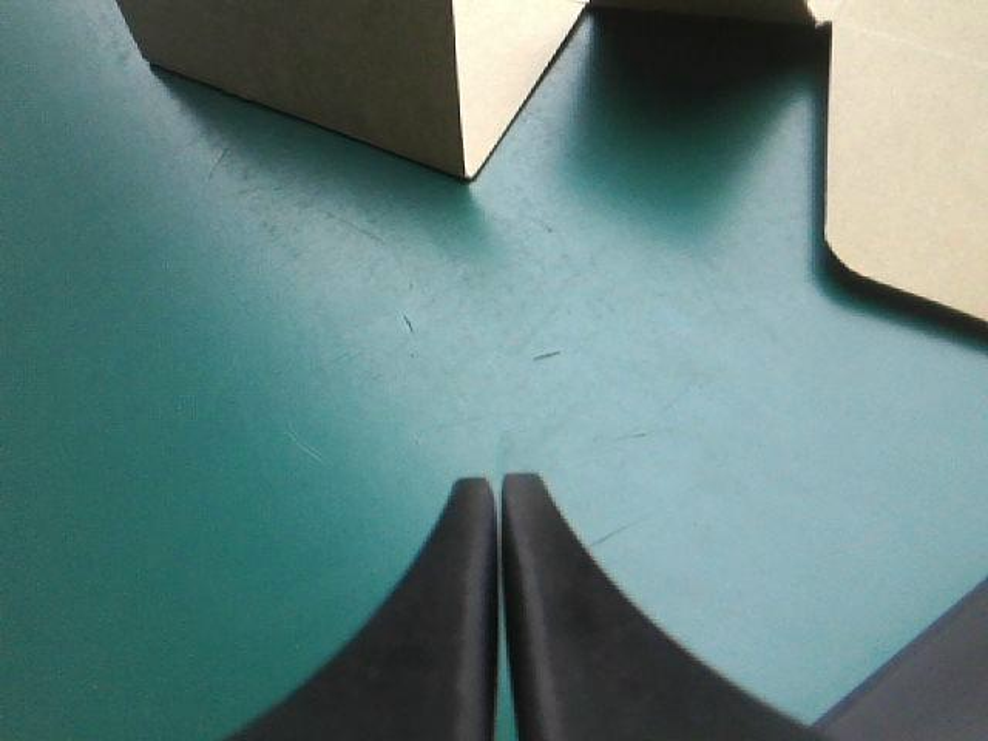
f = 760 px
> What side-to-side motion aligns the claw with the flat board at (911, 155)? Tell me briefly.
Around 15.0 centimetres right.
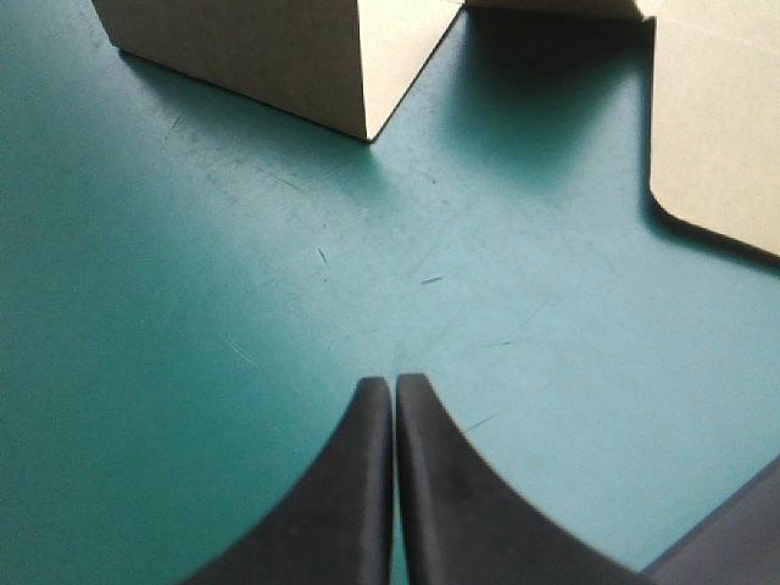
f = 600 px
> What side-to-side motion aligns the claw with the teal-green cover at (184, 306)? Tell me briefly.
Around 9.0 centimetres left.
